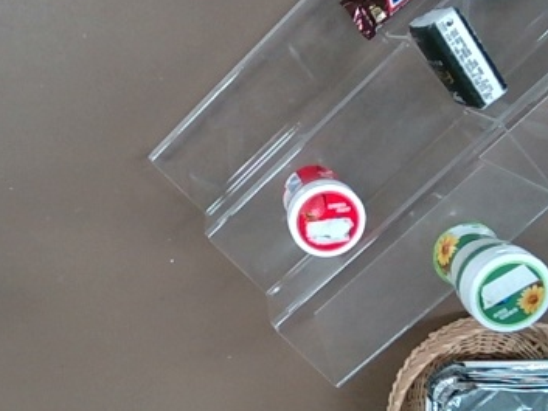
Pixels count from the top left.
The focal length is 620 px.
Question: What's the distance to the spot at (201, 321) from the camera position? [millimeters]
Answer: Its depth is about 618 mm.

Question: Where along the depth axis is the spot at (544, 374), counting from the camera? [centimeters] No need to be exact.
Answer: I'd estimate 57 cm.

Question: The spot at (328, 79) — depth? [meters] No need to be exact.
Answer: 0.56 m.

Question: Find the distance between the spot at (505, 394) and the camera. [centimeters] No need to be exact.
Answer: Approximately 59 cm.

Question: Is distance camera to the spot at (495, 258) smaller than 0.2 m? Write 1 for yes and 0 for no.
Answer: 0

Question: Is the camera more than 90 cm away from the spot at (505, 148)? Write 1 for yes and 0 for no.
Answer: 0

